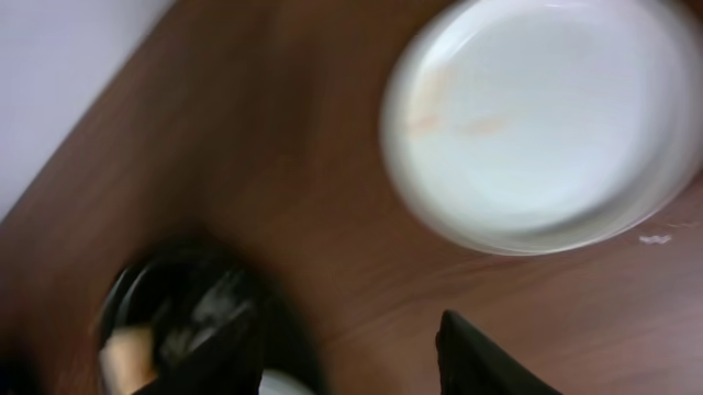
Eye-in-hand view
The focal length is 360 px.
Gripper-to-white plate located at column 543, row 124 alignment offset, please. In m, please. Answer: 0.138 to the right / 0.013 up
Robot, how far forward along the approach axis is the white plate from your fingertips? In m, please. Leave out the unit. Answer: 0.181
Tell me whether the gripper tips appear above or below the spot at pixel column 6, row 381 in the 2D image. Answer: above
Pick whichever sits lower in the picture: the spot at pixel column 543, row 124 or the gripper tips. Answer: the gripper tips
